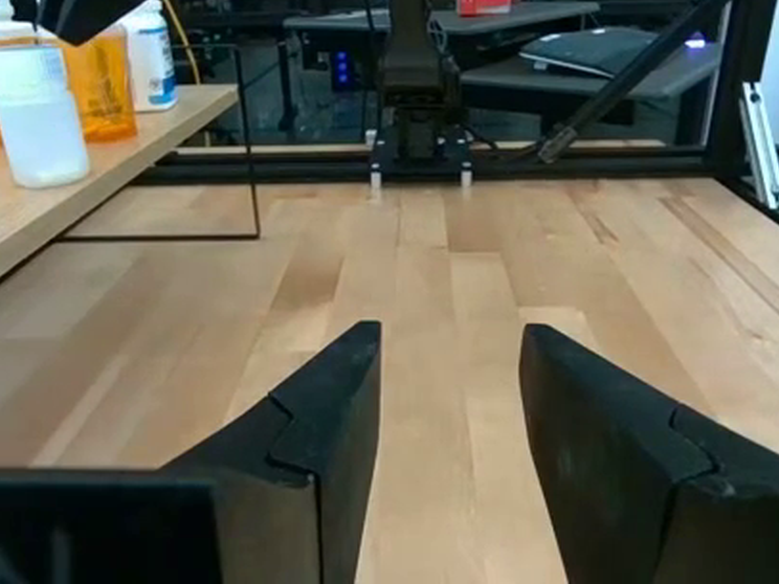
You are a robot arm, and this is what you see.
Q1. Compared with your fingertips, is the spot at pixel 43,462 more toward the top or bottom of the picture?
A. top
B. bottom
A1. B

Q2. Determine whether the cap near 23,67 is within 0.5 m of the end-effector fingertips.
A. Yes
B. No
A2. A

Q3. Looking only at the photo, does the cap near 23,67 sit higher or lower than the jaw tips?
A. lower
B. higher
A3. B

